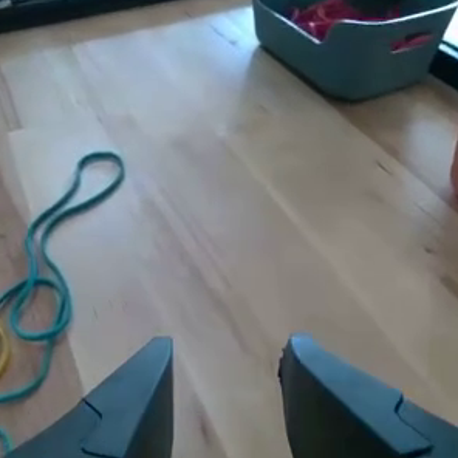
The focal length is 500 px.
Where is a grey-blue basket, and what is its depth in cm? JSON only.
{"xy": [355, 41], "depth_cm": 32.2}
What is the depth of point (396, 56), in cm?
33.7
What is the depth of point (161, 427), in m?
0.081
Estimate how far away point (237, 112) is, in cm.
35.8
